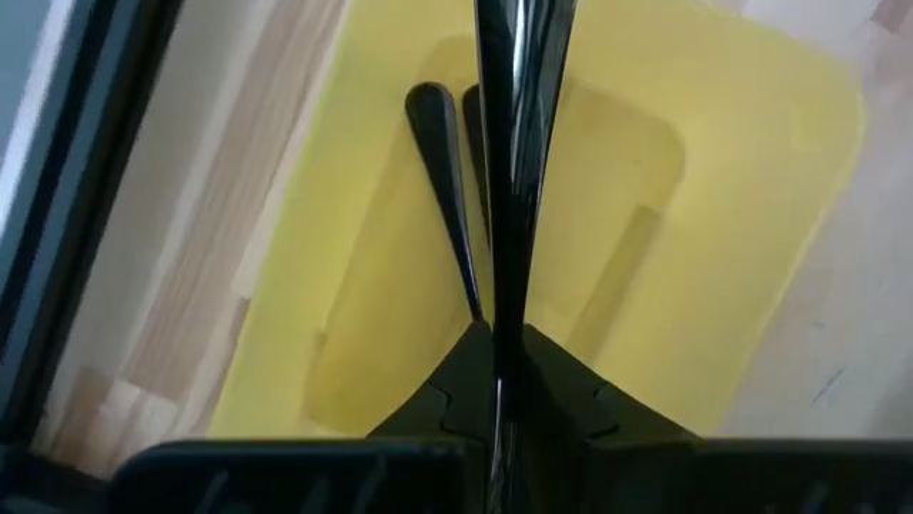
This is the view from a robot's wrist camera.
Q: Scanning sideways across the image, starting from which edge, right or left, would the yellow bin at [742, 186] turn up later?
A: left
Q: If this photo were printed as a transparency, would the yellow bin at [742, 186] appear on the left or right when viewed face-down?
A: left
